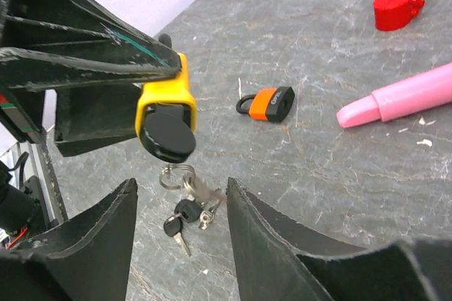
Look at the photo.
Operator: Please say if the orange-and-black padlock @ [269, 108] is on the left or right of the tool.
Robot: Right
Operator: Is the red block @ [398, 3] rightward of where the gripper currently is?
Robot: Yes
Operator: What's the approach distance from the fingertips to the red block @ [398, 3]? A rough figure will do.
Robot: Approx. 27cm
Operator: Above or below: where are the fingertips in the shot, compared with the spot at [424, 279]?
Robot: Above
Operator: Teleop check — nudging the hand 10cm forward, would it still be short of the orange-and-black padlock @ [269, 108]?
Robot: Yes
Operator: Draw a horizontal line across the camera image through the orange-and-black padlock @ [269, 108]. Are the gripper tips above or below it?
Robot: Below
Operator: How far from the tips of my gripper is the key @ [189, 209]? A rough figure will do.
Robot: Approx. 21cm
